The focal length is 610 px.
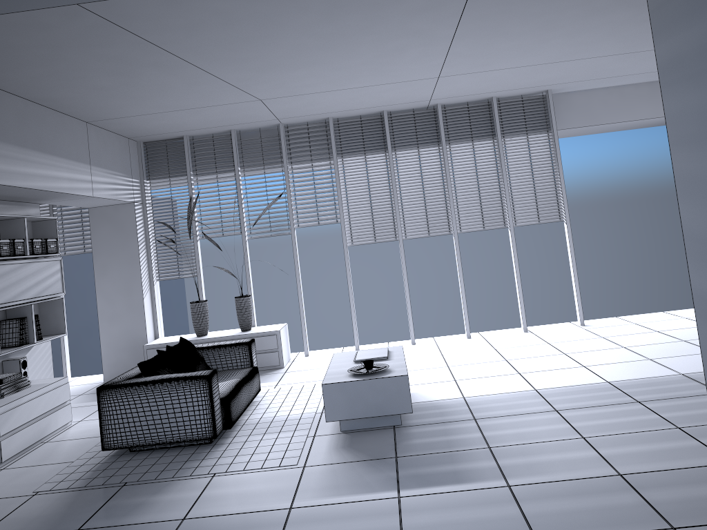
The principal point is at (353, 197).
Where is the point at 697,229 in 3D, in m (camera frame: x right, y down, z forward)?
(0.90, 0.08, 1.59)

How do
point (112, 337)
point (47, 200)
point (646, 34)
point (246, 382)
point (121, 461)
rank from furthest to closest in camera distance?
1. point (112, 337)
2. point (47, 200)
3. point (646, 34)
4. point (246, 382)
5. point (121, 461)

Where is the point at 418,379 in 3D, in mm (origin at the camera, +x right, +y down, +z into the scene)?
(634, 1776, 5918)

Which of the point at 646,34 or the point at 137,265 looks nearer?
the point at 646,34

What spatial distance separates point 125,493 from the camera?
388 cm

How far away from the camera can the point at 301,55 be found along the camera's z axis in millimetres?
5250

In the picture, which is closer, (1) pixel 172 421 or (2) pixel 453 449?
(2) pixel 453 449

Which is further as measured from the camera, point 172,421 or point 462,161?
point 462,161

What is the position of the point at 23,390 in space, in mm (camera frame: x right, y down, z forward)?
(-2894, 1700, 5342)

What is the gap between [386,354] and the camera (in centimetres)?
525

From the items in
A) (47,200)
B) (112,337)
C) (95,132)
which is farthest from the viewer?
(112,337)

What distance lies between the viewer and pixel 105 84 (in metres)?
5.42

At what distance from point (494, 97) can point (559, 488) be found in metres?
5.54

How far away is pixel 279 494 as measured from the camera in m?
3.57

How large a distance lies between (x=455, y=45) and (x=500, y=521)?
390cm

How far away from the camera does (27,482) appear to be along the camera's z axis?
4.30m

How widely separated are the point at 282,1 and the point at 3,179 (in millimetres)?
2910

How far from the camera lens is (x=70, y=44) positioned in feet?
14.3

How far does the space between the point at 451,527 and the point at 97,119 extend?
551 cm

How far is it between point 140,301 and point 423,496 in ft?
17.6

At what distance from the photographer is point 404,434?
14.3 feet

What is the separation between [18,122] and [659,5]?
17.6 feet

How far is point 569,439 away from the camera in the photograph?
390 cm
